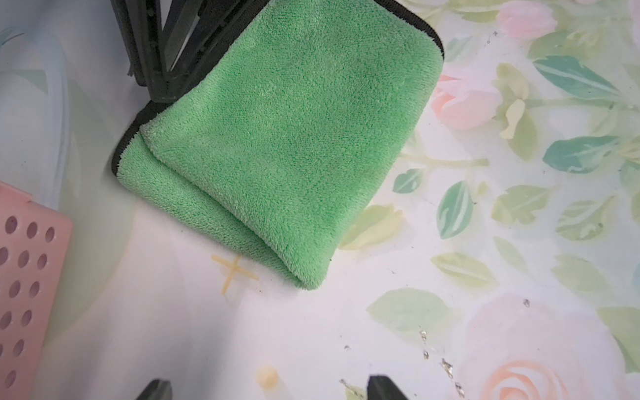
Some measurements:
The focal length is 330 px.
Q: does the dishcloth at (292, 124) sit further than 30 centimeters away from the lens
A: no
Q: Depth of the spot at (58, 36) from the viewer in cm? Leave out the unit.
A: 22.0
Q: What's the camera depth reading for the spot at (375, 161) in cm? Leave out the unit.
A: 19.8
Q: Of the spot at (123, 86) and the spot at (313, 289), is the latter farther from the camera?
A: no
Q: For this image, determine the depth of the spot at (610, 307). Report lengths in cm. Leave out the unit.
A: 21.4
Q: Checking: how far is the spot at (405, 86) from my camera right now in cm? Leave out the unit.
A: 20.6
